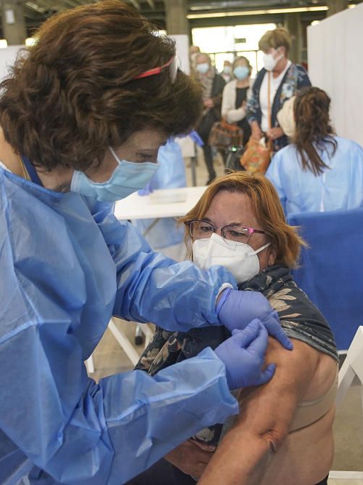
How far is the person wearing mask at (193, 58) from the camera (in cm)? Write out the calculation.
Edges: (198, 46), (190, 68)
Real size ≈ 26.3 cm
Size in pixels = sqrt((198 - 190)^2 + (68 - 46)^2) = 23 px
Focal length ≈ 560 px
Depth = focal length * real size / size in pixels = 560 * 26.3 / 23 = 640.3 cm
